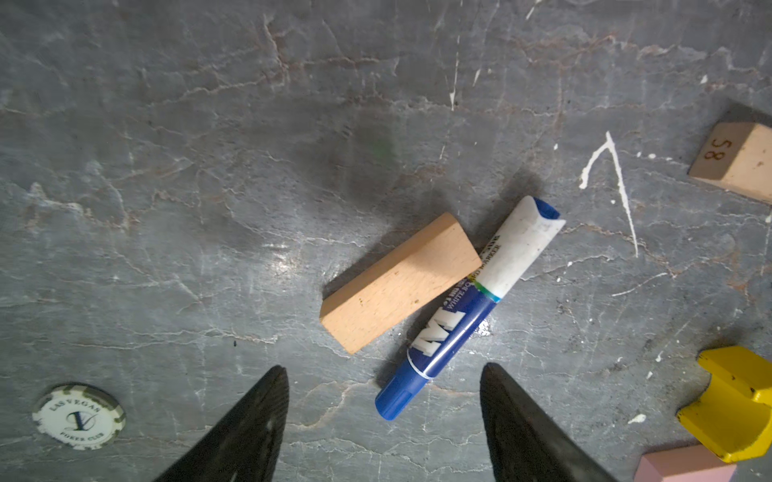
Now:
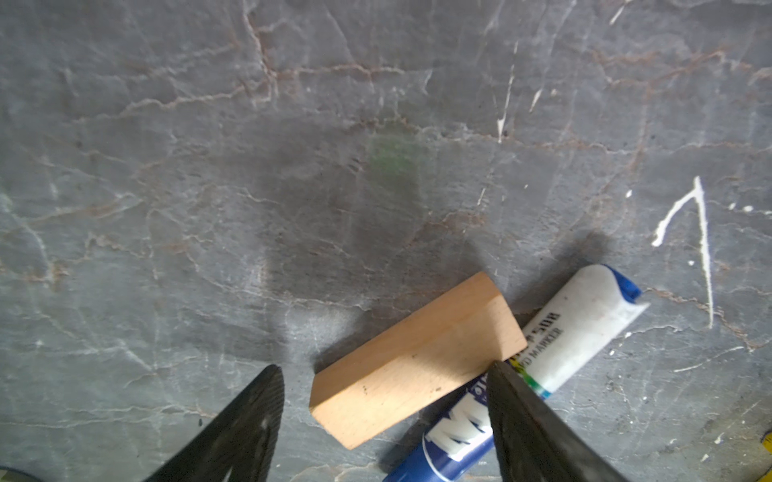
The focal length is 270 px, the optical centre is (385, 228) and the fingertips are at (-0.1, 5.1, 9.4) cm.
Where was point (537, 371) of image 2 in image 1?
[484, 278]
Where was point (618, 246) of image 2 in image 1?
[552, 189]
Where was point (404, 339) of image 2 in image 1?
[389, 264]
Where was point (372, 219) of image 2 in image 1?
[361, 172]
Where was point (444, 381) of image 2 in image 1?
[420, 294]
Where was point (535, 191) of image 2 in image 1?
[483, 147]
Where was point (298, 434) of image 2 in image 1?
[311, 353]
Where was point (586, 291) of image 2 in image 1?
[516, 214]
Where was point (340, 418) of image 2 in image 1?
[343, 326]
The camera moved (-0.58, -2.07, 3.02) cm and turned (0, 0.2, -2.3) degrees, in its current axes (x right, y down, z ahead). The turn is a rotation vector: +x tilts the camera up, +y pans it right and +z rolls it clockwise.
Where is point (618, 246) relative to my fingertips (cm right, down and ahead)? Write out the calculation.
In image 1: (552, 189)
Lens distortion: small
With the camera's turn undone = (552, 189) rotated by (0, -0.2, 2.3) degrees = (552, 196)
Shift in x = 552 - 618 = -66 px
Pixels from centre = 552 - 385 = 167 px
Depth = (focal length * move right - pixels from centre * move ahead) / shift = (270 * (-0.58) - 167 * 3.02) / (-66) = (-156.6 - 504.34) / (-66) = -660.94 / (-66) = 10.0 cm
Right of the camera = (x - centre x) * depth / focal length = (618 - 385) * 10.0 / 270 = 8.6 cm
Down from the camera = (y - centre y) * depth / focal length = (246 - 228) * 10.0 / 270 = 0.7 cm
Offset = (right, down, depth) - fingertips = (8.6, 0.7, 10.0) - (-0.1, 5.1, 9.4) = (8.7, -4.4, 0.6) cm
Between the fingers? no
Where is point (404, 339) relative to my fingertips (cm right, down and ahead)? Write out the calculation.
In image 1: (389, 264)
Lens distortion: small
With the camera's turn undone = (389, 264) rotated by (0, -0.2, 2.3) degrees = (387, 264)
Shift in y = 264 - 339 = -75 px
Pixels from centre = 264 - 228 = 36 px
Depth = (focal length * move down - pixels from centre * move ahead) / shift = (270 * (-2.07) - 36 * 3.02) / (-75) = (-558.9 - 108.72) / (-75) = -667.62 / (-75) = 8.9 cm
Right of the camera ~ 0.6 cm
Down from the camera ~ 3.4 cm
Offset = (right, down, depth) - fingertips = (0.6, 3.4, 8.9) - (-0.1, 5.1, 9.4) = (0.7, -1.7, -0.5) cm
Between the fingers? maybe
